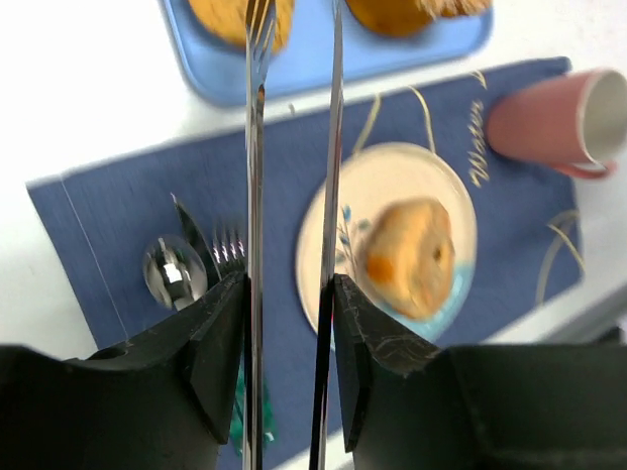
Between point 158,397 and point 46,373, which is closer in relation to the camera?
point 46,373

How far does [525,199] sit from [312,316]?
29.4 centimetres

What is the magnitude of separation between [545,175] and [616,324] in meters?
0.32

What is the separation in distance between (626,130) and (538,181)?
10.7cm

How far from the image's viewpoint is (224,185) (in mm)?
299

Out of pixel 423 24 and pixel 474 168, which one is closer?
pixel 423 24

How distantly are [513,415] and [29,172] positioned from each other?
29.4 cm

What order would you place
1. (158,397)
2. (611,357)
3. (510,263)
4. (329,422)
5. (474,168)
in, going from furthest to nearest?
(510,263) → (474,168) → (329,422) → (158,397) → (611,357)

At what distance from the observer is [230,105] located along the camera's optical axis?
29.3cm

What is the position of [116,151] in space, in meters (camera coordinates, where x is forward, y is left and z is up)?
(0.265, 0.134, 0.057)

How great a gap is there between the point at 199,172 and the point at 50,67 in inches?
4.35

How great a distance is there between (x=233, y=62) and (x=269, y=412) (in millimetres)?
289

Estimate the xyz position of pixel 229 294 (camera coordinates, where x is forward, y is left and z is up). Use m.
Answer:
(0.120, 0.026, -0.018)

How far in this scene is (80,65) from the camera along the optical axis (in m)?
0.25

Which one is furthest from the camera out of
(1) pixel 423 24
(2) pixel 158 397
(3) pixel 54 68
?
(1) pixel 423 24

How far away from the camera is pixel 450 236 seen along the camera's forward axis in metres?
0.38

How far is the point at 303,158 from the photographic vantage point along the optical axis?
32.5cm

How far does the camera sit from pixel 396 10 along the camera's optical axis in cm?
29.5

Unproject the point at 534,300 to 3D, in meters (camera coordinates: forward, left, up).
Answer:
(0.498, -0.276, -0.081)

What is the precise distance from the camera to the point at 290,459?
0.37 m

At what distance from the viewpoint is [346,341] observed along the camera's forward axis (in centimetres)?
9.4

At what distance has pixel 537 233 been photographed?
1.572ft
